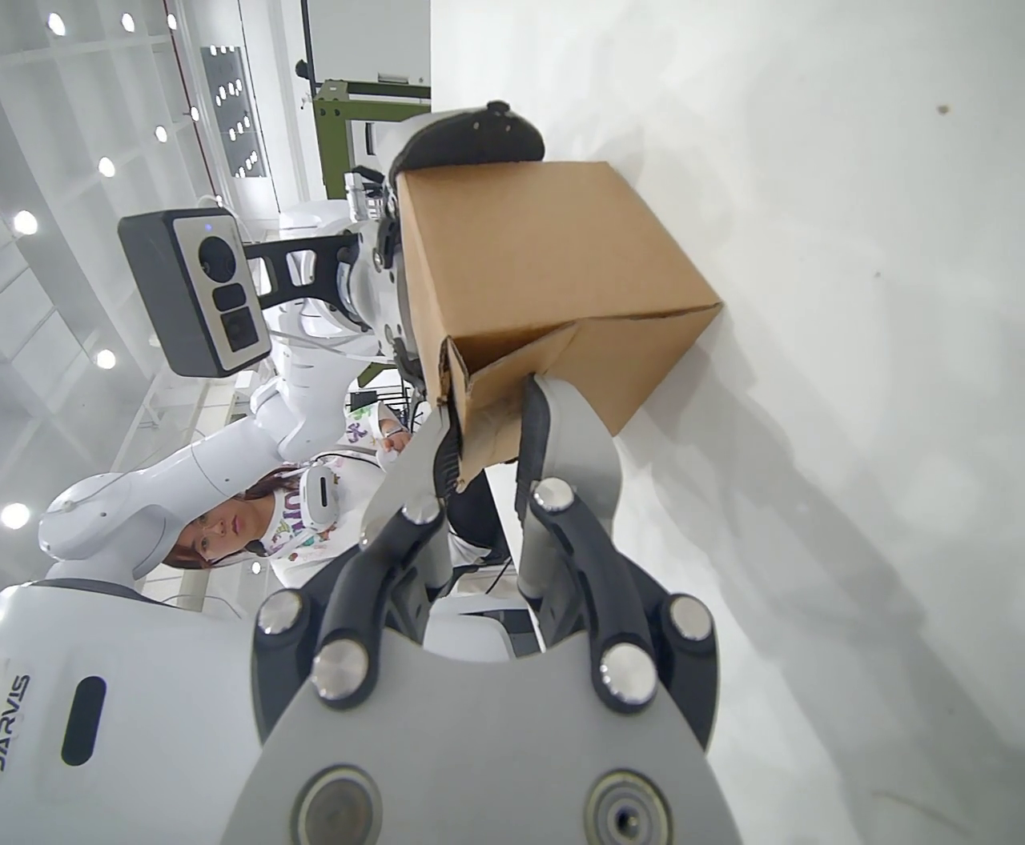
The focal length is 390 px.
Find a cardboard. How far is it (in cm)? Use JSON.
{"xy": [546, 268], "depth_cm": 10.6}
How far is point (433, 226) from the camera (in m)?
0.111
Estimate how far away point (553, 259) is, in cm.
10.8
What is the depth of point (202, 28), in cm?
448.8
